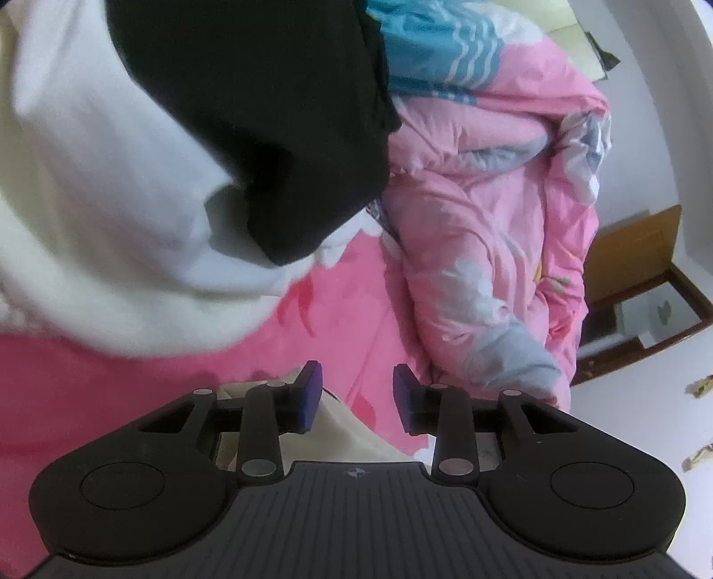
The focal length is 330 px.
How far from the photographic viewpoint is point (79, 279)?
100 millimetres

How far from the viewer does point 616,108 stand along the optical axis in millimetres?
1416

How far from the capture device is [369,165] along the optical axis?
0.178 metres

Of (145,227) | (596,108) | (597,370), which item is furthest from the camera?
(597,370)

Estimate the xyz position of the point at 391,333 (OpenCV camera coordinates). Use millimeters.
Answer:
(38, 56, 421)

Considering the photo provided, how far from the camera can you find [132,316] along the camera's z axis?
12.2cm

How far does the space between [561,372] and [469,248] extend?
0.692 feet

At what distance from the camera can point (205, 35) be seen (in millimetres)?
74

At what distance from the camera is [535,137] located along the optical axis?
51.5 centimetres

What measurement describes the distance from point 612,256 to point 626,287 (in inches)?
13.83

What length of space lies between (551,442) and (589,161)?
68.6 cm

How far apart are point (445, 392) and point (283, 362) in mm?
185

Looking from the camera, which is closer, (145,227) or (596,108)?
(145,227)

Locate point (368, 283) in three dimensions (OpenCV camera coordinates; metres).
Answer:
(0.009, -0.009, 0.418)

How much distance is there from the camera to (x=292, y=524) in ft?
0.146

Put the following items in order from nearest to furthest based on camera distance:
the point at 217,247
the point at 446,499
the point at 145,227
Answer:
the point at 446,499, the point at 145,227, the point at 217,247

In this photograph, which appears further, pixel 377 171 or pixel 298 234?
pixel 377 171

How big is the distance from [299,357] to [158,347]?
0.147m

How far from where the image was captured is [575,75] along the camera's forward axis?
39.5 cm

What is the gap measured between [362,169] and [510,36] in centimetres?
41.7

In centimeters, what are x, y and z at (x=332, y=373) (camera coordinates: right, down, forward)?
(-2.7, 7.9, 30.2)

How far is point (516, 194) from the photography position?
23.59 inches

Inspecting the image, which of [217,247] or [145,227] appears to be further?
[217,247]
